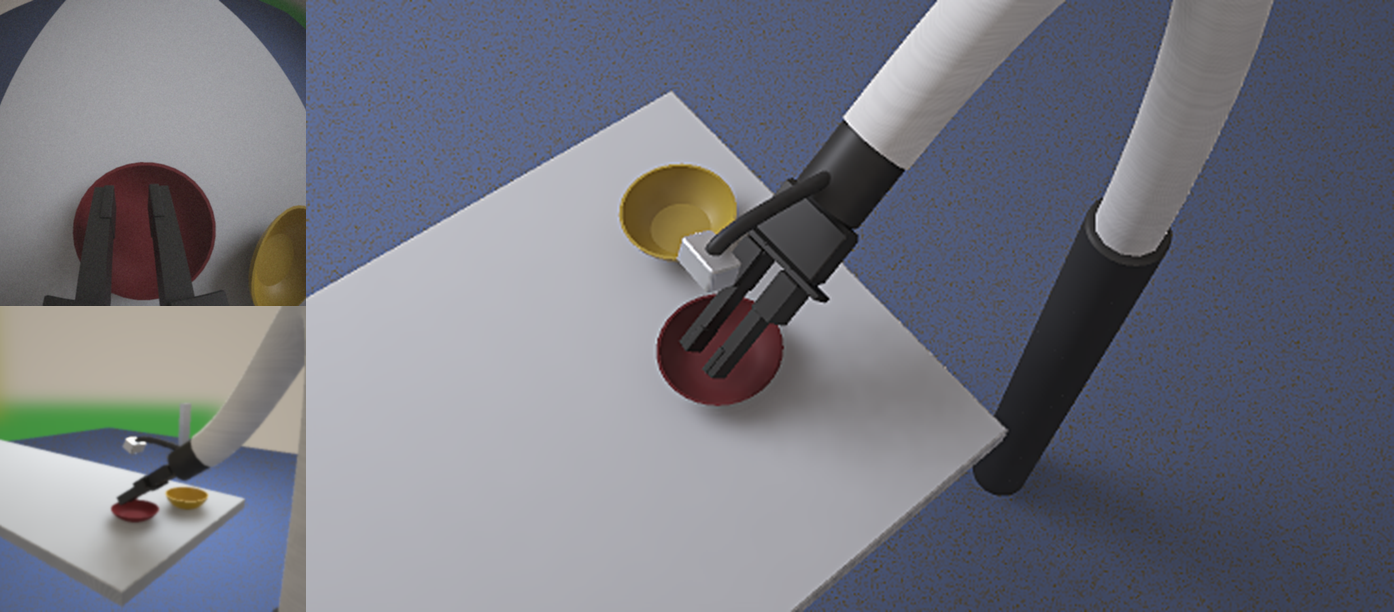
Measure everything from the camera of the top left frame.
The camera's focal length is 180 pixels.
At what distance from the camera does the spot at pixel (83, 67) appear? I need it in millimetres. 226 millimetres
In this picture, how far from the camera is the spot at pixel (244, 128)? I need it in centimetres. 19.8 centimetres
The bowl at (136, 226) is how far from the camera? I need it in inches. 5.7 inches
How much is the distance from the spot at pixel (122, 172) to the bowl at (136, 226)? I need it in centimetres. 5.0 centimetres
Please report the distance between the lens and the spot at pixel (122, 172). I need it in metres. 0.146 metres
